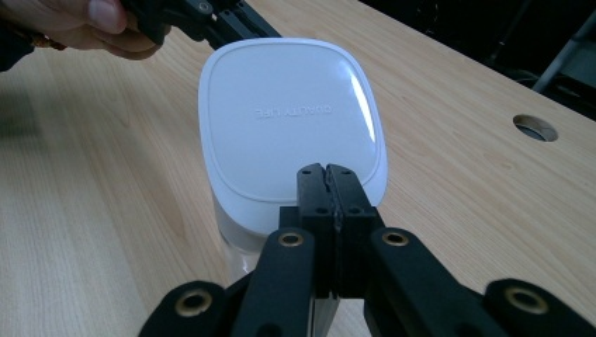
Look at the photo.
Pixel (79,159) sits 27.0 cm from the camera.
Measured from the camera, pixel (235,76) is 14.4 cm away.
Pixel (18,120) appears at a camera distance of 29.6 cm.
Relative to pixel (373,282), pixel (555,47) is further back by 152.8 cm.
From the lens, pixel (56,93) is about 32.8 cm away.
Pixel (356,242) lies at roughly 7.8 cm from the camera.
